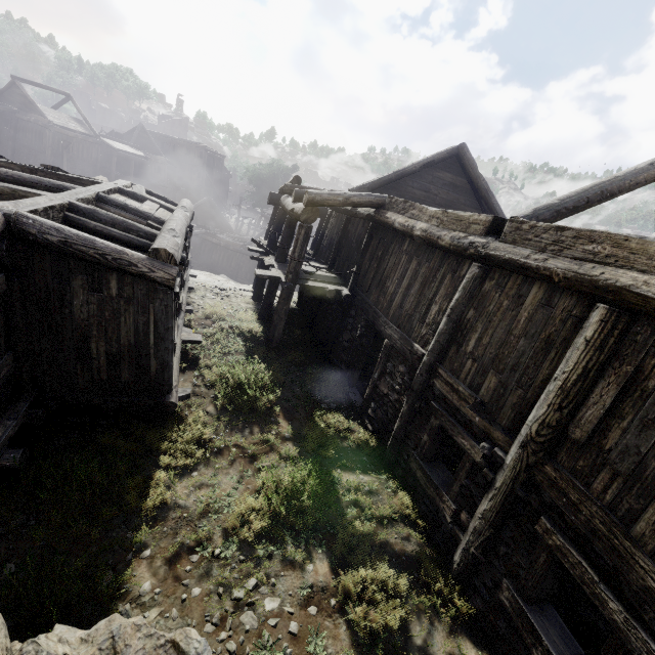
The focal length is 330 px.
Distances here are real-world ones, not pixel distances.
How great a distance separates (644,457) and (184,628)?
17.7 feet

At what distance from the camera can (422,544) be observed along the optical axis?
19.0ft

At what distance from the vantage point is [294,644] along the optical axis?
4043mm

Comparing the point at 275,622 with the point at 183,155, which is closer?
the point at 275,622

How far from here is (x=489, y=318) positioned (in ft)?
18.4

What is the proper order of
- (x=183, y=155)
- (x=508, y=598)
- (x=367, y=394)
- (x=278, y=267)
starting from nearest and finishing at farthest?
(x=508, y=598)
(x=367, y=394)
(x=278, y=267)
(x=183, y=155)

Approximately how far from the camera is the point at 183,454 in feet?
19.9

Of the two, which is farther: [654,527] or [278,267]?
[278,267]

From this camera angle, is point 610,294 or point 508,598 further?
point 508,598

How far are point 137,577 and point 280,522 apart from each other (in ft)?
6.63

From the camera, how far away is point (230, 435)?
699 cm

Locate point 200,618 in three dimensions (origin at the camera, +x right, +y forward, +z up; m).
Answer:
(-1.57, 4.03, -3.58)

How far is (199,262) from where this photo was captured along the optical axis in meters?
33.0

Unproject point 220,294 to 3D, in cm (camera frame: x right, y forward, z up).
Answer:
(-482, 1475, 150)

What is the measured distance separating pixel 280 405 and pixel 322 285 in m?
4.25

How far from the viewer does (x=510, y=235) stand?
18.2 ft

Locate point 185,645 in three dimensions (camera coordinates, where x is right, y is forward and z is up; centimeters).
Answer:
(-115, 267, -259)

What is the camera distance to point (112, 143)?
36312mm

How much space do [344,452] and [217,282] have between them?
1201cm

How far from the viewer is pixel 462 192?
15477 millimetres

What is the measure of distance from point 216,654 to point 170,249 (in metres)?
5.86

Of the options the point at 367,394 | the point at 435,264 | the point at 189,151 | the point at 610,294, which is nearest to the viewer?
the point at 610,294

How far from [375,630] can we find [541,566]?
2323mm
